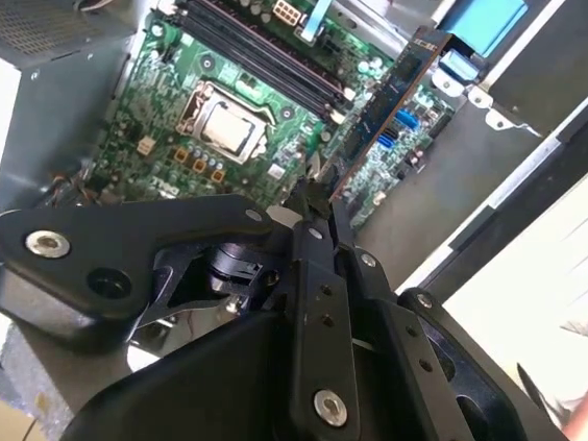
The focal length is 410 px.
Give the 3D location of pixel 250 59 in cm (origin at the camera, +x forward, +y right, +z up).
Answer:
(32.6, -3.4, 12.6)

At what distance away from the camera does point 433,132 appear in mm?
351

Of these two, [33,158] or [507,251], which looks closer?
[507,251]

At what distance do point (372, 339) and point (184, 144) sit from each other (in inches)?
12.47

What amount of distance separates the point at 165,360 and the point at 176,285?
0.031 m

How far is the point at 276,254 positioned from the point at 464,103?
0.293m

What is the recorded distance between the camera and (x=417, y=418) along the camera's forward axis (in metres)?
0.067

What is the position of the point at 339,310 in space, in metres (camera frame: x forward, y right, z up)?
(0.087, 0.010, -0.019)

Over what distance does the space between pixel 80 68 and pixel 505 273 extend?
445mm

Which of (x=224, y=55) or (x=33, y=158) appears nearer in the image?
(x=33, y=158)

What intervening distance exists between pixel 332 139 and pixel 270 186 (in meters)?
0.073

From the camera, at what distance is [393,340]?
8.4 cm

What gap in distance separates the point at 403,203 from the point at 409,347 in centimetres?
28.4

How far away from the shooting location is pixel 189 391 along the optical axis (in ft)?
0.204

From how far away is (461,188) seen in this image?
11.32 inches

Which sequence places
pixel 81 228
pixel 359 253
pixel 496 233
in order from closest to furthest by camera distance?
pixel 81 228
pixel 359 253
pixel 496 233

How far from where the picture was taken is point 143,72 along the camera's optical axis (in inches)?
13.41

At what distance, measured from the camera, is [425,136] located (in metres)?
0.355

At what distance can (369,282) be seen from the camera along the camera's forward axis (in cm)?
11.4

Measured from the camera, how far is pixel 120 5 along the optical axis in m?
0.324

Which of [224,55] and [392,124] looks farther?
[392,124]

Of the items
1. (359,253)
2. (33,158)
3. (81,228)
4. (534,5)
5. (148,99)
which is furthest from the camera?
(148,99)

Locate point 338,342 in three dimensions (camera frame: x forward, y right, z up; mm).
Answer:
(77, 8, -23)
